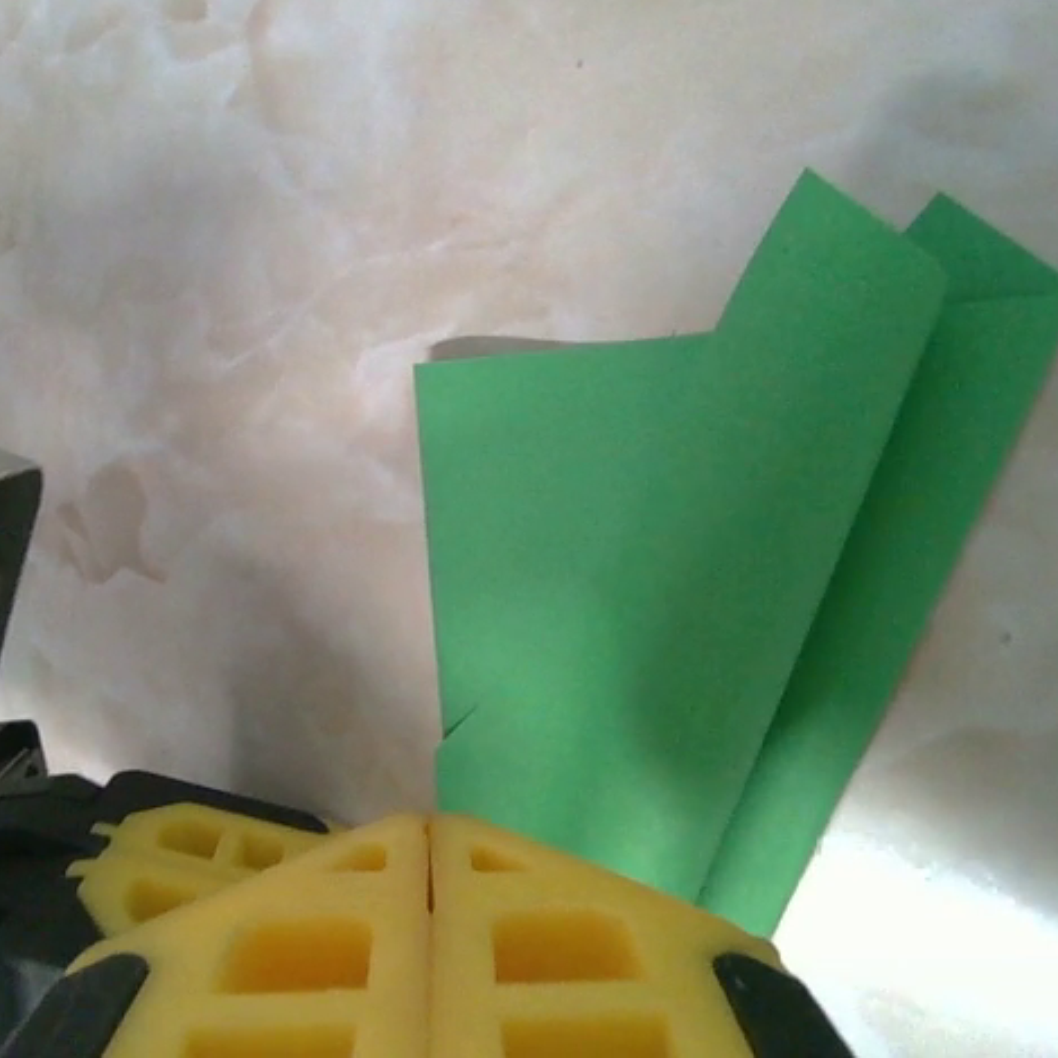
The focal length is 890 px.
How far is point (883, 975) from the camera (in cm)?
10.3
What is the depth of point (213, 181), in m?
0.16
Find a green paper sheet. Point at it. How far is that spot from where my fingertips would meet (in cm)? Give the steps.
Where the fingertips would meet: at (426, 861), depth ≈ 9.3 cm
Green paper sheet: at (1009, 307), depth ≈ 8.6 cm
Ahead = object depth - fingertip depth = 8.6 - 9.3 = -0.7 cm
Right of the fingertips ≈ 5.7 cm
Down from the fingertips ≈ -5.7 cm
Distance = √(ahead² + right² + down²) = √((-0.7)² + 5.7² + (-5.7)²) = 8.1 cm
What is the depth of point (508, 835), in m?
0.08
